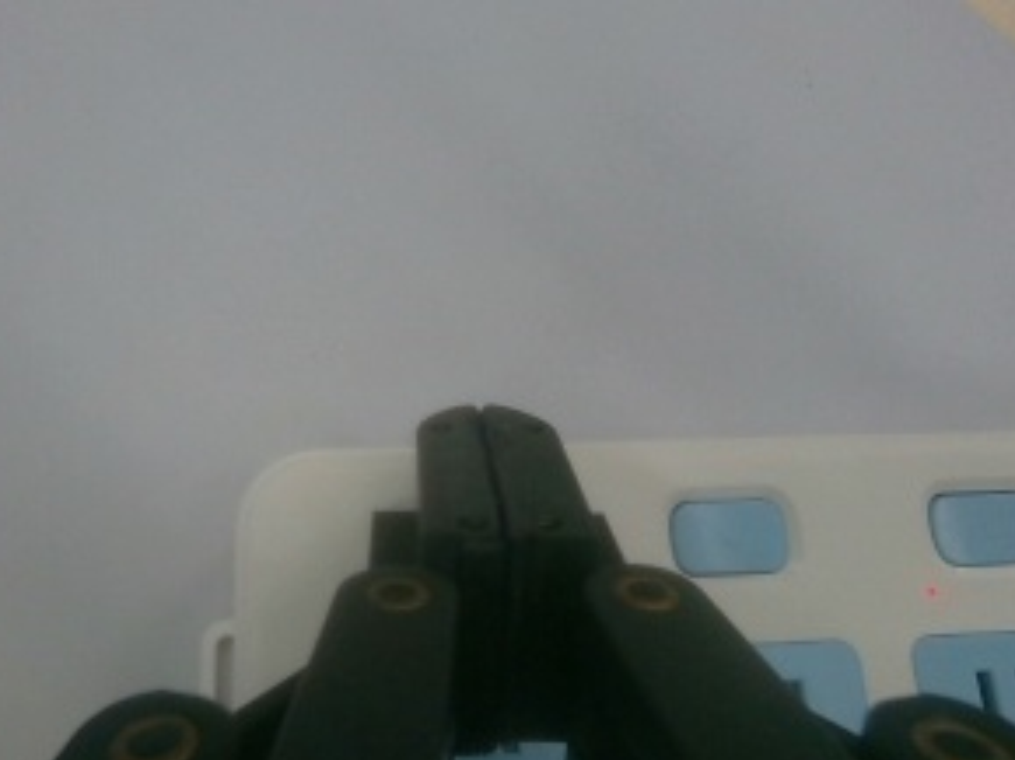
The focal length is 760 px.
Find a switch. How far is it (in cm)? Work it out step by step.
Pixel: (729, 534)
Edges: (670, 539), (785, 532)
Size in the image = √((785 − 670)² + (539 − 532)²) = 115 px
Real size ≈ 1.8 cm
Distance from the camera = focal length × real size ÷ size in the image = 760 × 1.8 ÷ 115 = 11.9 cm
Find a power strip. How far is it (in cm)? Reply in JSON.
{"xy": [796, 597], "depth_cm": 11.5}
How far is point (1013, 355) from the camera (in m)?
0.16
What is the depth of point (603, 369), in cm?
15.5
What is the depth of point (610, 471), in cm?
11.9
